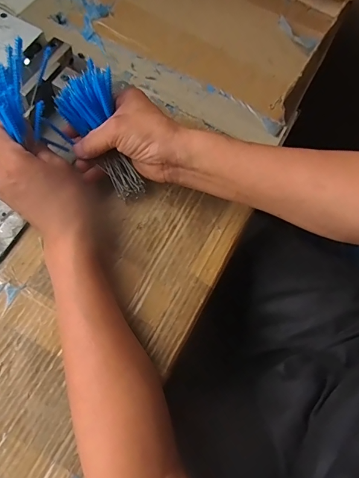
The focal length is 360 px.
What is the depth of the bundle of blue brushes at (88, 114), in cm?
39.4
